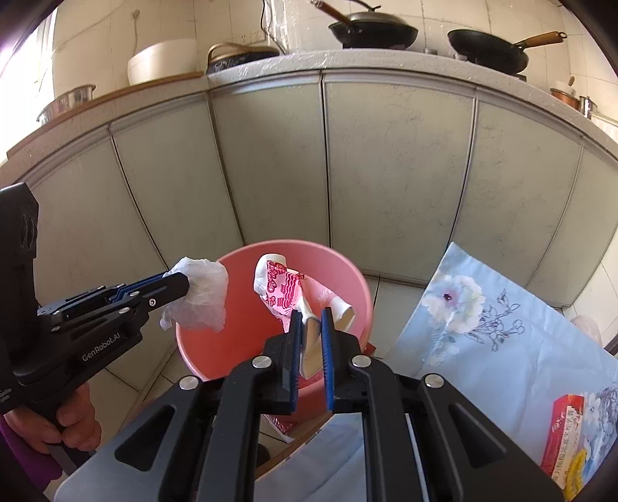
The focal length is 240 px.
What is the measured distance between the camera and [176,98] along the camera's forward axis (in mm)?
482

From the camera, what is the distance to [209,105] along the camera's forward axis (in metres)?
0.614

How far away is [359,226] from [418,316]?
547mm

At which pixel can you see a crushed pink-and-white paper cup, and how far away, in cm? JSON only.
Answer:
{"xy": [286, 290], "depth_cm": 16.0}

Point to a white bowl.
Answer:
(162, 62)

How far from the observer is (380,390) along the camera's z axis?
0.060 meters

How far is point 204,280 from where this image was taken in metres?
0.173

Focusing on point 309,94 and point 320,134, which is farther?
point 320,134

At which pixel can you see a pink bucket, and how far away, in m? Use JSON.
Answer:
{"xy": [348, 278], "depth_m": 0.288}

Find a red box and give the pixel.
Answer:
(568, 436)

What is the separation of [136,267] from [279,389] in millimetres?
623

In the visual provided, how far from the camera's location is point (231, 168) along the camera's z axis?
765mm

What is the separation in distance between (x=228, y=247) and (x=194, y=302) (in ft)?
2.510

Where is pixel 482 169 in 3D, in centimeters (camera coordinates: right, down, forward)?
(45.7, -22.6, 47.9)

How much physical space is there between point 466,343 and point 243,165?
77.6 cm

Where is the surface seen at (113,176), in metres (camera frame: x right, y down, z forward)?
(-0.456, -0.182, 0.390)

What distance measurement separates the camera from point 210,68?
0.605 meters

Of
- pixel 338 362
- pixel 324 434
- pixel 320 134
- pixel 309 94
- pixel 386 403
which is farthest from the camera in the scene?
pixel 320 134

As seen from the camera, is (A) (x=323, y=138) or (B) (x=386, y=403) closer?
(B) (x=386, y=403)

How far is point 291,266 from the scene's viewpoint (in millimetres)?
348

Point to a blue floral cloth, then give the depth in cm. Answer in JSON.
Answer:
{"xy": [483, 321], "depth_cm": 20.9}

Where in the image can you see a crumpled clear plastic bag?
(203, 295)

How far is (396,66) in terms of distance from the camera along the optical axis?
39.5 centimetres
